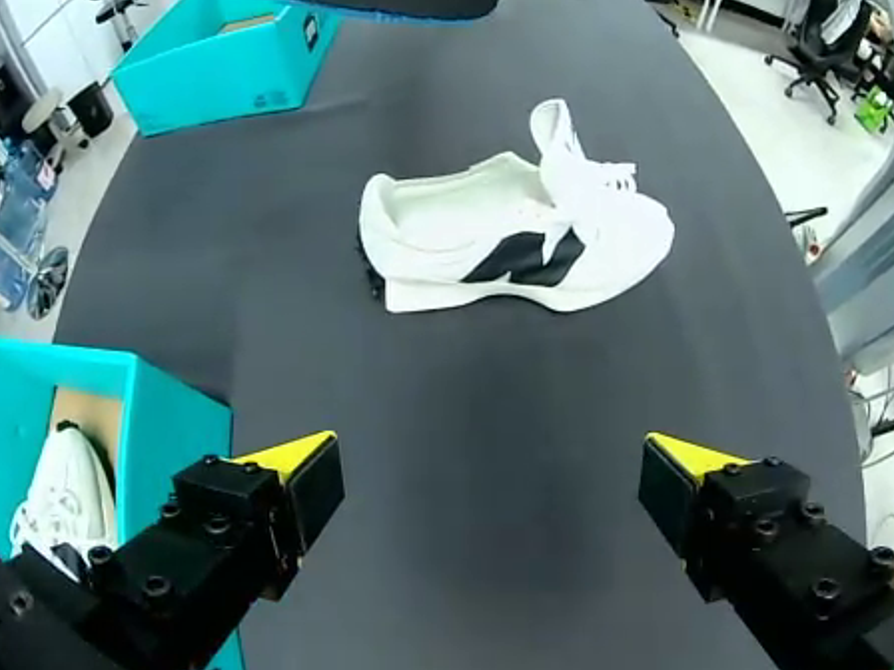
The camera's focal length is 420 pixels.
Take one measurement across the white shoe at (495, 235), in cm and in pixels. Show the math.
True size ≈ 24.0 cm
Opposite edges: (384, 284), (633, 176)
Apparent size = √((633 − 384)² + (284 − 176)²) = 271 px
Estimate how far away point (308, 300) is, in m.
0.37
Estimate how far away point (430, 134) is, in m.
0.49
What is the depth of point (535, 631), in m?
0.25
